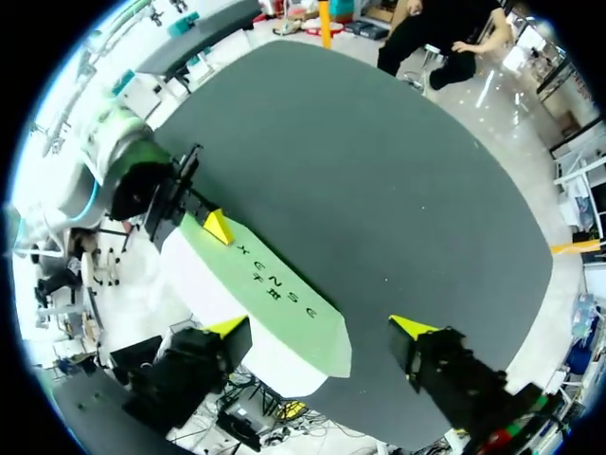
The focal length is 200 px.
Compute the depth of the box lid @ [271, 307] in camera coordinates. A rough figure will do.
17 cm
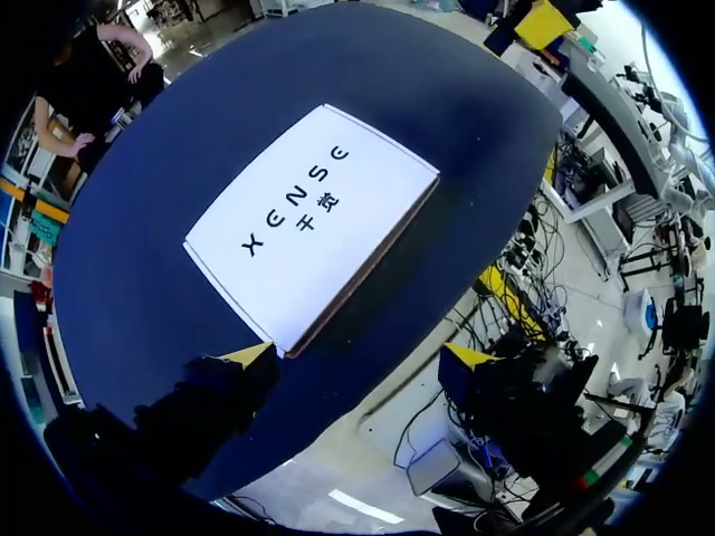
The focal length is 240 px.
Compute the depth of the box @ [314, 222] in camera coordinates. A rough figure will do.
18 cm
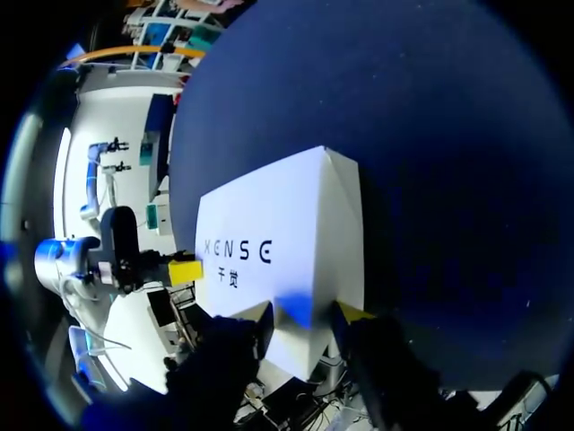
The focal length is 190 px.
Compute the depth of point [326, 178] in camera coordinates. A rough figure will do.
10 cm
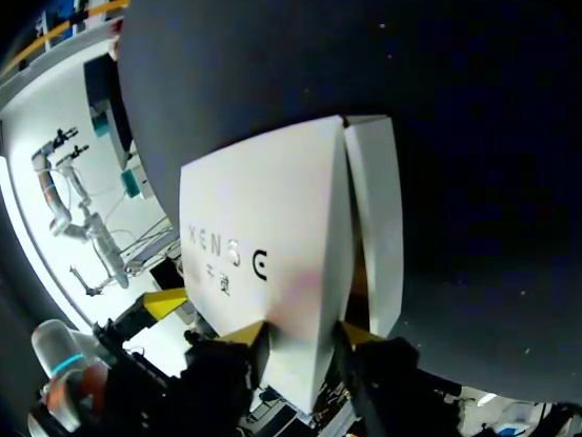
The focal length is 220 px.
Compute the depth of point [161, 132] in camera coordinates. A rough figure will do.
32 cm
